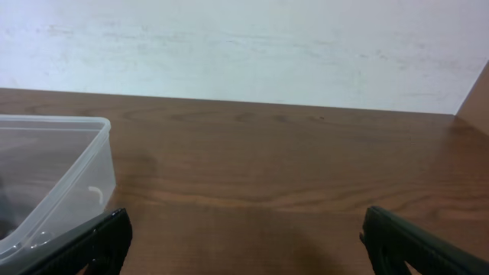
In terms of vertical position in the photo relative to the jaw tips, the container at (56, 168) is further up.
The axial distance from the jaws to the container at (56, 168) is 22.5 centimetres.
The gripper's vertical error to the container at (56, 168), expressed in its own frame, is 11.5 centimetres down.
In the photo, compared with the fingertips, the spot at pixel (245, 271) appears lower.
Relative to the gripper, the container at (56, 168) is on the left.
